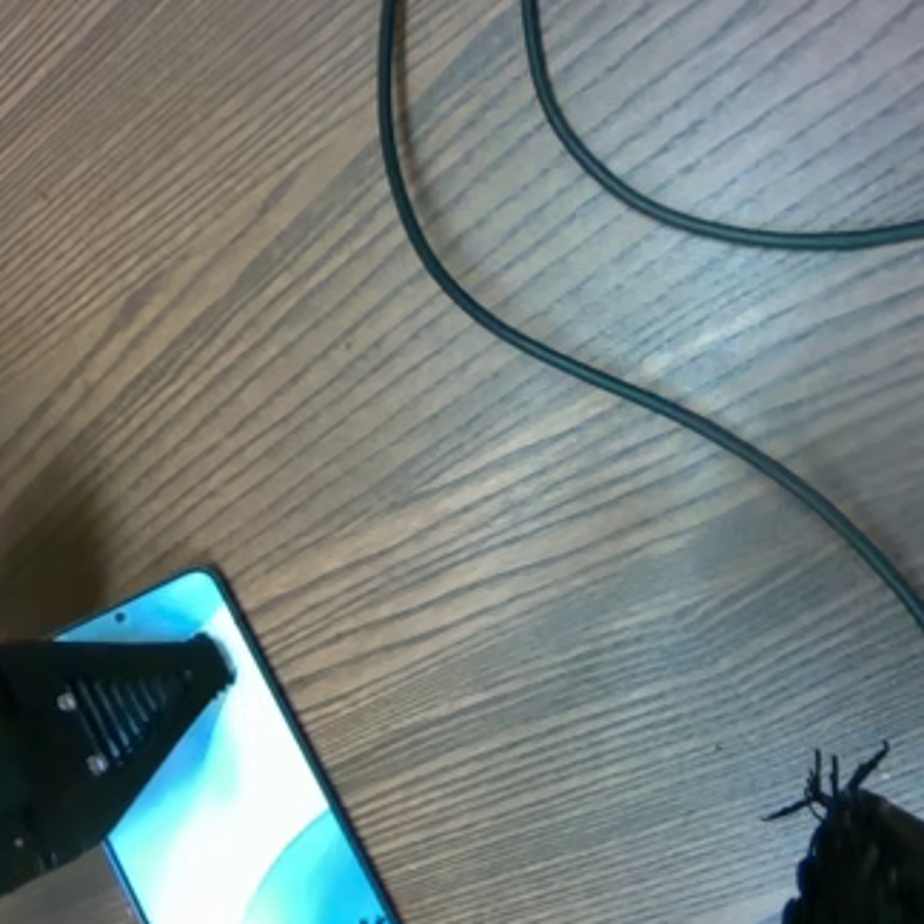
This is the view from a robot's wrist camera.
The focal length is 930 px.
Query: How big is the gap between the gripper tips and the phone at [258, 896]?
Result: 11in
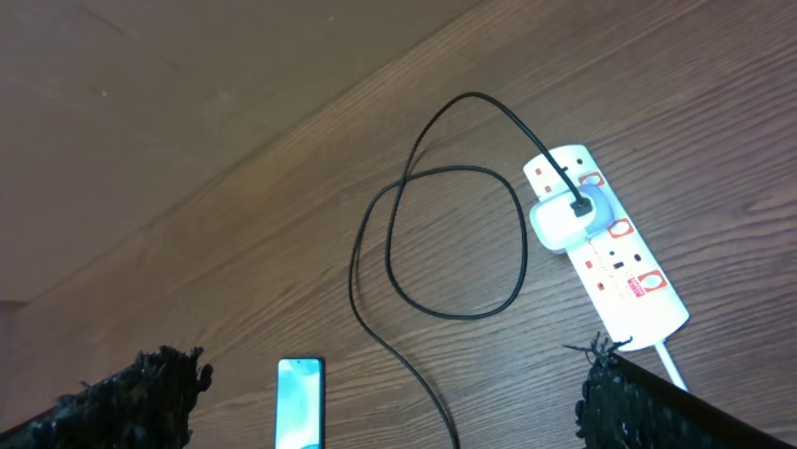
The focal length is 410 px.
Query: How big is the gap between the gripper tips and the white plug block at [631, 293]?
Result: 13in
